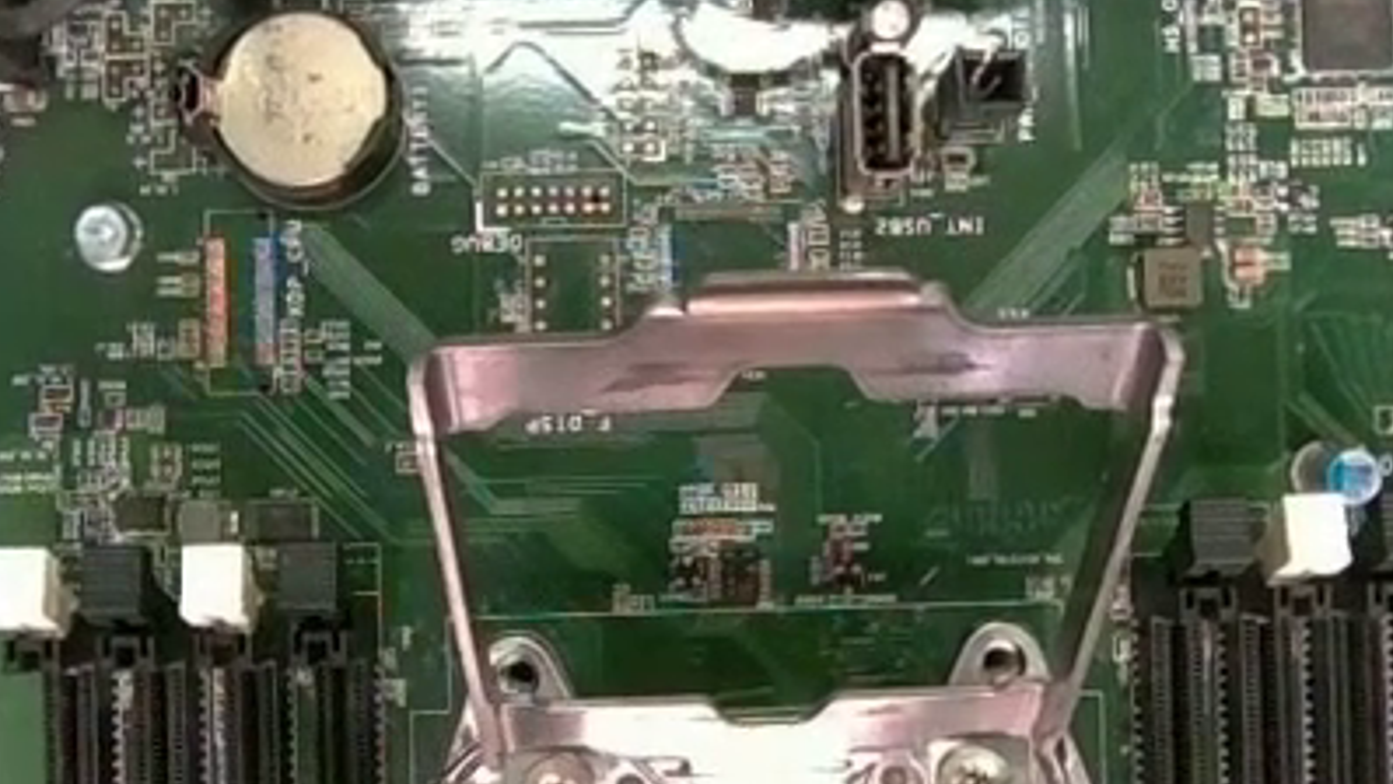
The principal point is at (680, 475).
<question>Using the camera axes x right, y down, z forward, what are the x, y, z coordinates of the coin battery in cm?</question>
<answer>(-4.2, -4.2, 15.6)</answer>
